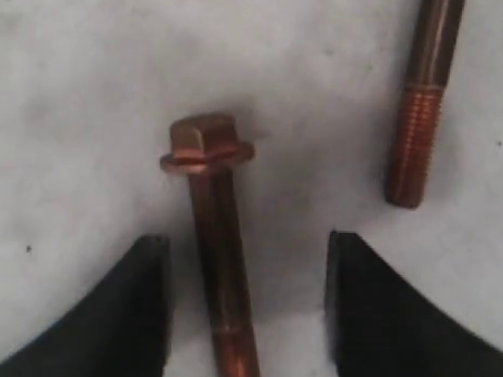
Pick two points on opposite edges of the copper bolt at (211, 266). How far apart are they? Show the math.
True span ≈ 5.5 cm
Opposite edges: (206, 115), (215, 356)
Span in pixels = √((215 − 206)² + (356 − 115)²) = 241 px
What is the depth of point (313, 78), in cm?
12.6
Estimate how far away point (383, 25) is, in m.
0.129
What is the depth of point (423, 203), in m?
0.136
